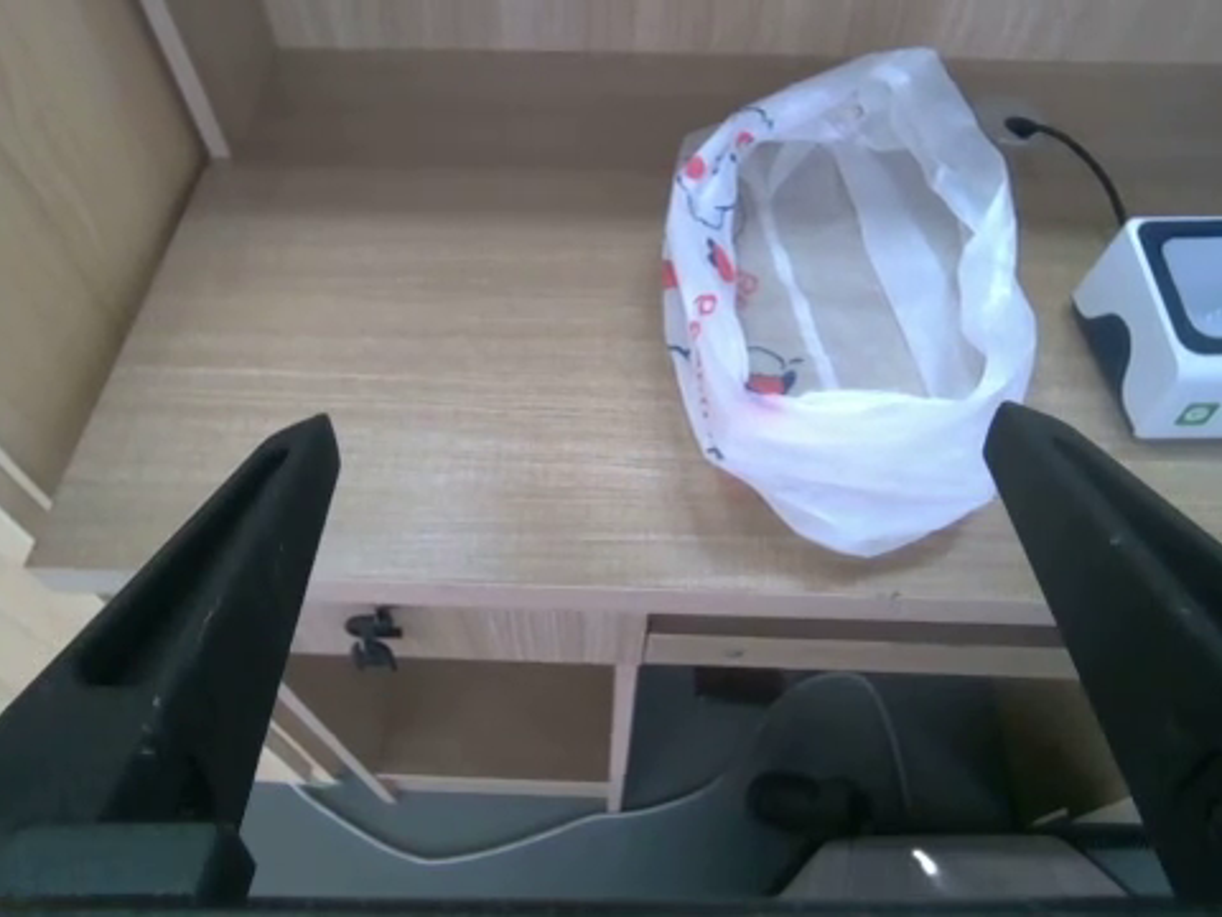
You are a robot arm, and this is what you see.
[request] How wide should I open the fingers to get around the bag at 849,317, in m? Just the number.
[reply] 0.20
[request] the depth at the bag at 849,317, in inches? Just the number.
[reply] 20
